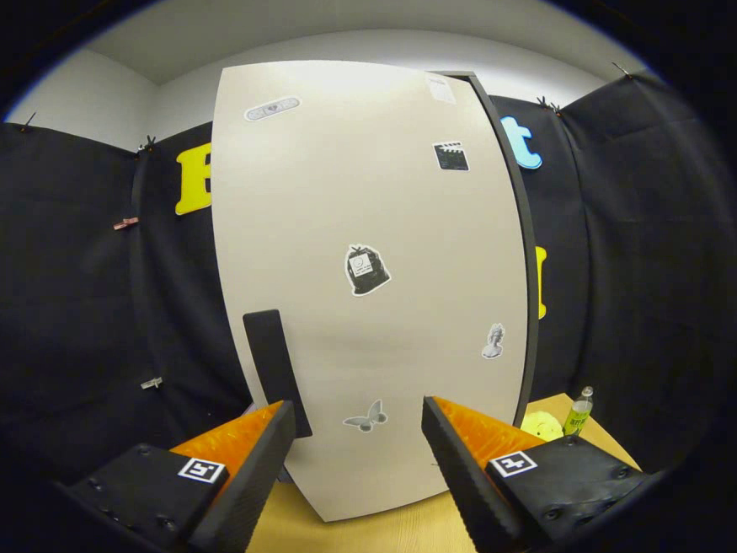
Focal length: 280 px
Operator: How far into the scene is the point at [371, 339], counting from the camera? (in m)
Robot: About 0.268m.
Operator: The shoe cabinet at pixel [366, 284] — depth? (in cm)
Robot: About 26.5cm.
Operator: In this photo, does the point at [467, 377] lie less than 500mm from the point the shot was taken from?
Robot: Yes.
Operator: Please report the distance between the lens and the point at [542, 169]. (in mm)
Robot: About 768mm.
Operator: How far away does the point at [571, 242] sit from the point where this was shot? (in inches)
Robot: About 30.8in.
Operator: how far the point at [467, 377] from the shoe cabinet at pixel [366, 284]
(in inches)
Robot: About 6.7in.
